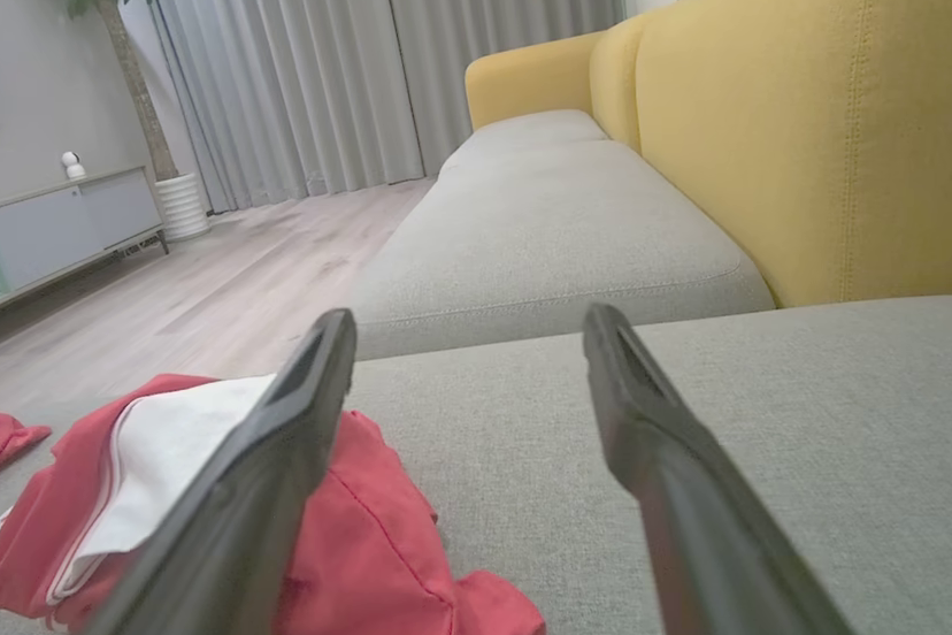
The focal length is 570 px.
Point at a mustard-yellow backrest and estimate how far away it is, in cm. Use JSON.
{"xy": [903, 91], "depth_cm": 49.2}
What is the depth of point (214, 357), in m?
1.60
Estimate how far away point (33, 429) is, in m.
0.49
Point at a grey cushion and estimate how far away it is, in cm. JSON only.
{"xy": [550, 229], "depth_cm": 82.2}
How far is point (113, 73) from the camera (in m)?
3.36
